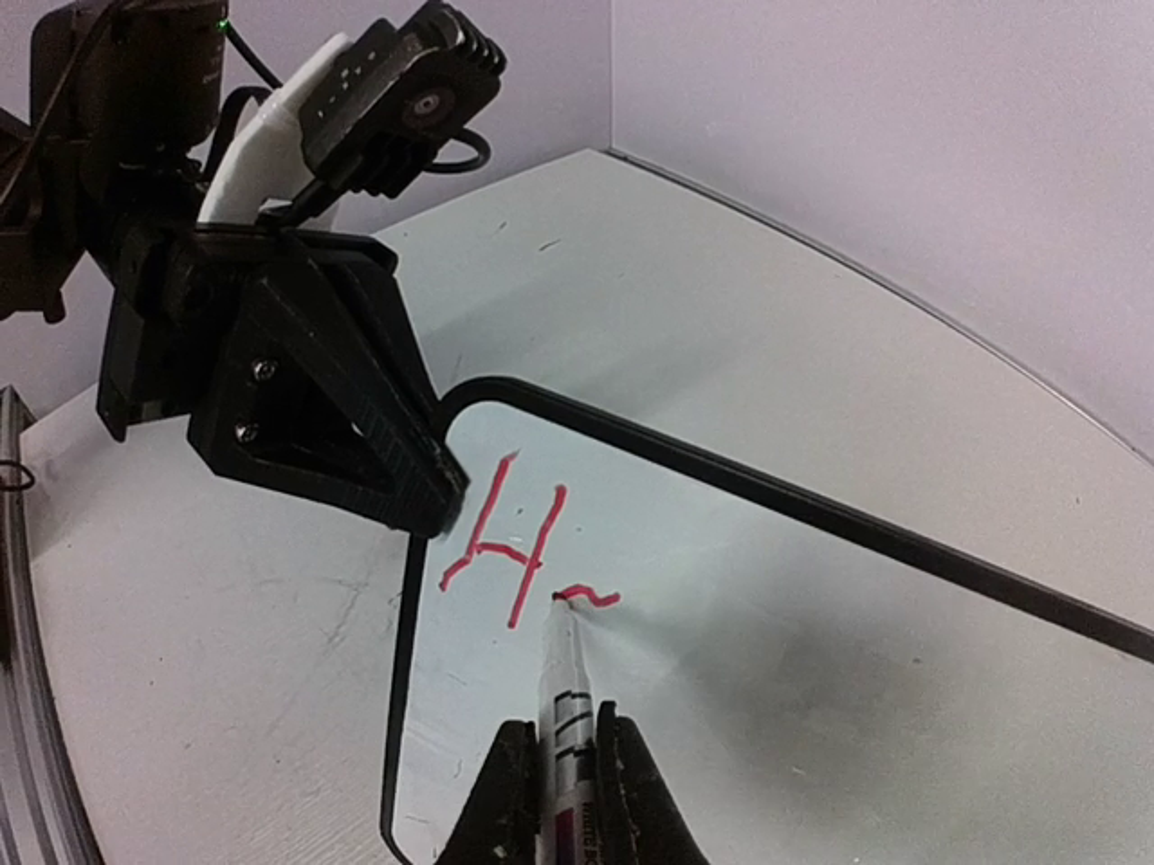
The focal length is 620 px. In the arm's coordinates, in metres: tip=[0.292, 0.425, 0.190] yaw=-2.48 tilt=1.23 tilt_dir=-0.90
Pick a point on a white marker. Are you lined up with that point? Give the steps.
White marker: at (567, 721)
Spot straight below the gripper: (585, 852)
Offset right in the image ≈ -0.001 m
Offset up in the image ≈ 0.002 m
Image right, in the arm's axes = (cos(yaw), sin(yaw)) = (cos(-2.48), sin(-2.48)) = (-0.789, -0.614)
Image up, in the arm's axes = (-sin(yaw), cos(yaw)) = (0.614, -0.789)
Move = offset right · image right + offset up · image up = -0.001 · (-0.789, -0.614) + 0.002 · (0.614, -0.789) = (0.002, -0.001) m
Target = tip + move = (0.292, 0.425) + (0.002, -0.001) = (0.294, 0.424) m
Distance to move = √(0.002² + (-0.001)²) = 0.002 m
Lined up (within 0.02 m)? 0.002 < 0.02, so yes
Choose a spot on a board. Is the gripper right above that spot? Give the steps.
Board: at (839, 689)
Spot straight below the gripper: (585, 852)
Offset right in the image ≈ 0.057 m
Offset up in the image ≈ 0.013 m
Image right, in the arm's axes = (cos(yaw), sin(yaw)) = (cos(-2.48), sin(-2.48)) = (-0.789, -0.614)
Image up, in the arm's axes = (-sin(yaw), cos(yaw)) = (0.614, -0.789)
Move = offset right · image right + offset up · image up = 0.057 · (-0.789, -0.614) + 0.013 · (0.614, -0.789) = (-0.037, -0.045) m
Target = tip + move = (0.292, 0.425) + (-0.037, -0.045) = (0.255, 0.380) m
Distance to move = √((-0.037)² + (-0.045)²) = 0.058 m
Lined up (within 0.02 m)? 0.058 ≥ 0.02, so no
